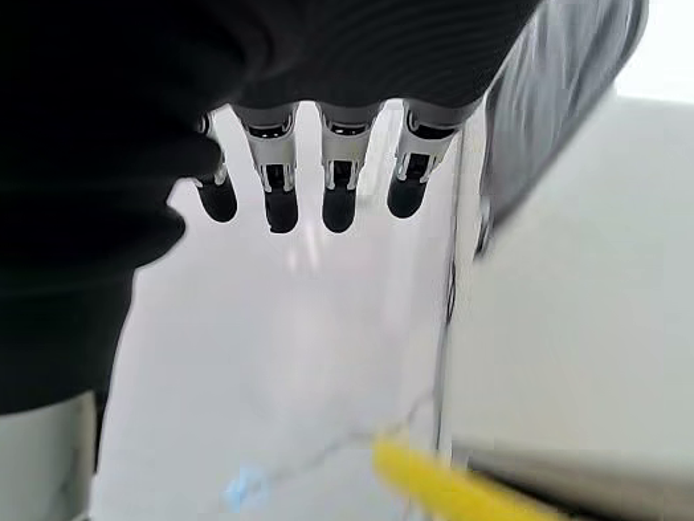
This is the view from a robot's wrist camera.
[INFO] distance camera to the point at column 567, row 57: 441 millimeters.
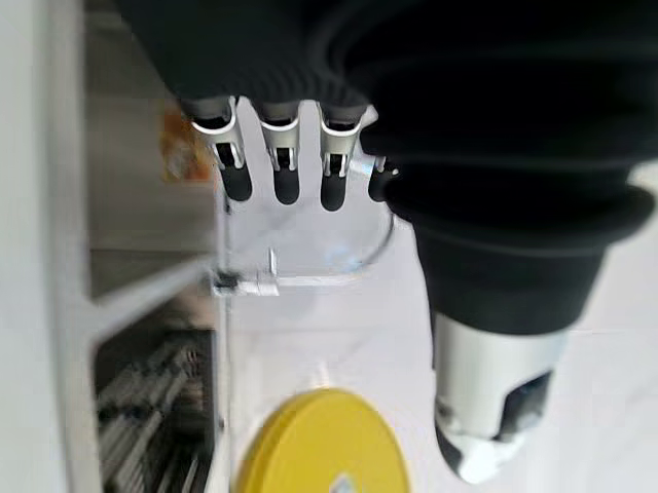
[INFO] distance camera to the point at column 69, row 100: 158 millimeters.
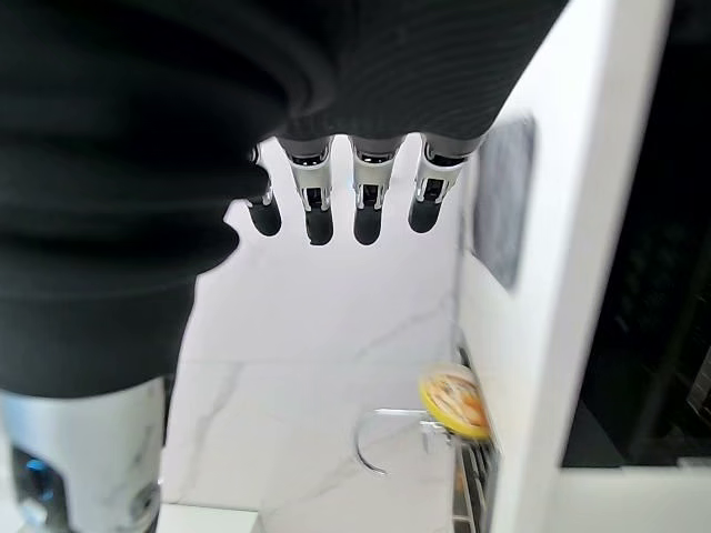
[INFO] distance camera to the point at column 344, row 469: 1240 millimeters.
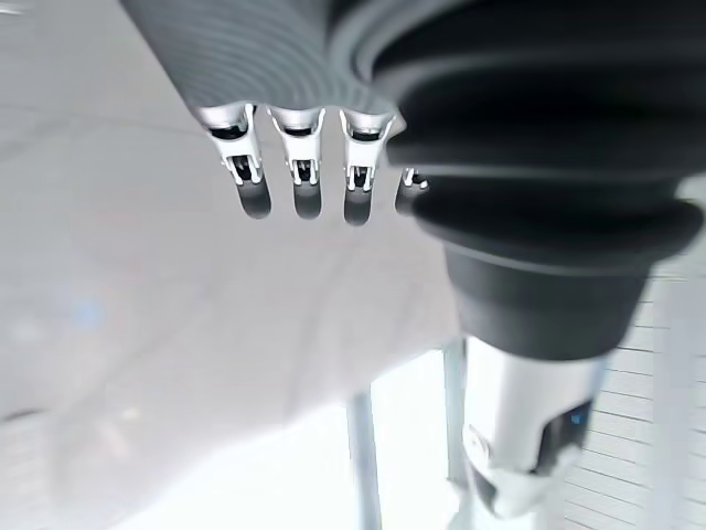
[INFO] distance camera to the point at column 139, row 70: 728 millimeters.
